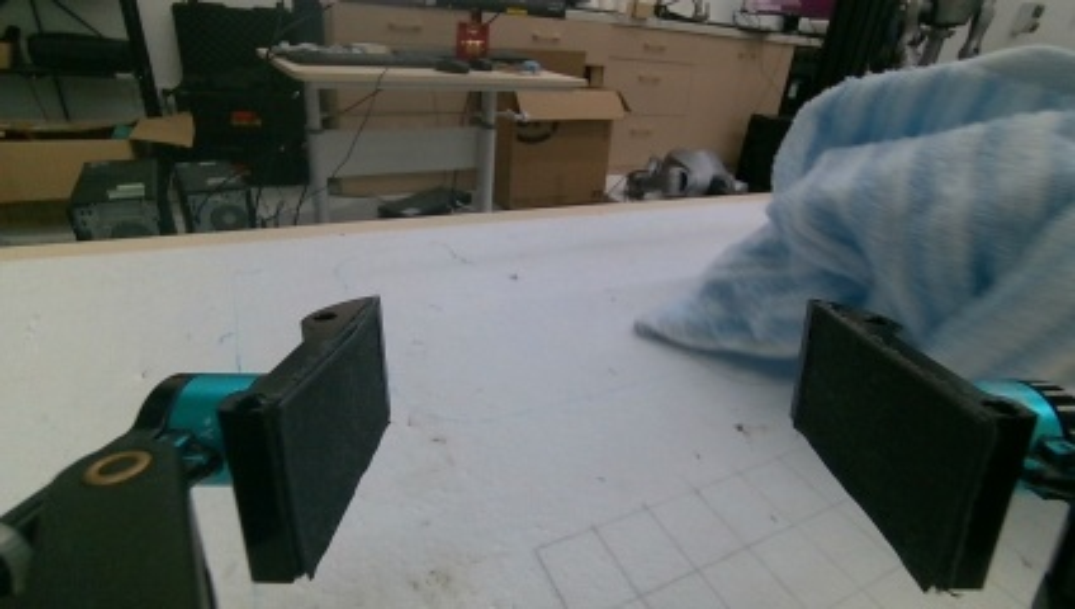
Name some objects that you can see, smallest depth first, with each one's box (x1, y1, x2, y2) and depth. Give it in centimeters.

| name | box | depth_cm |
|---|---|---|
| white standing desk | [0, 198, 1065, 609] | 18.8 |
| black computer tower | [68, 160, 175, 241] | 121.1 |
| black computer tower | [175, 160, 256, 233] | 138.0 |
| white standing desk | [271, 56, 586, 223] | 169.0 |
| cardboard box | [0, 114, 193, 206] | 176.3 |
| beige drawer cabinet | [325, 3, 467, 129] | 205.8 |
| beige drawer cabinet | [489, 15, 611, 66] | 217.3 |
| cardboard box | [494, 89, 626, 208] | 238.3 |
| beige drawer cabinet | [606, 28, 794, 173] | 271.0 |

